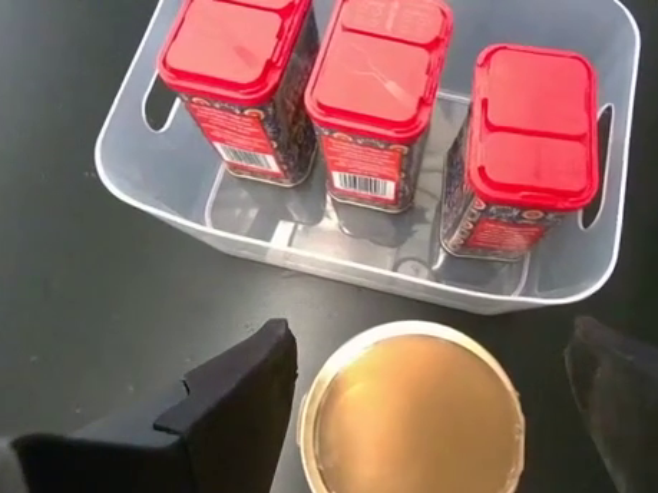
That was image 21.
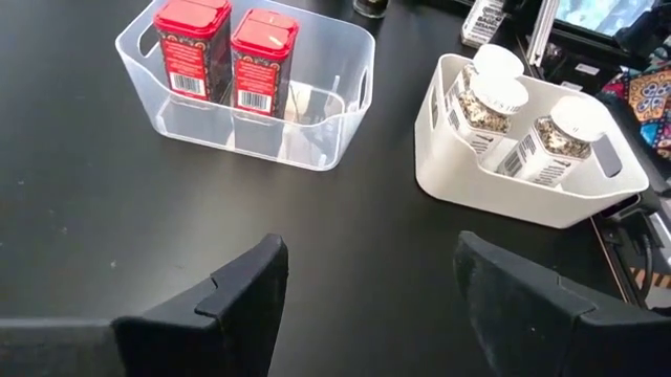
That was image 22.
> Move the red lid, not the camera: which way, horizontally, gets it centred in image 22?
right
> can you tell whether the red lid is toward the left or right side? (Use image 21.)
right
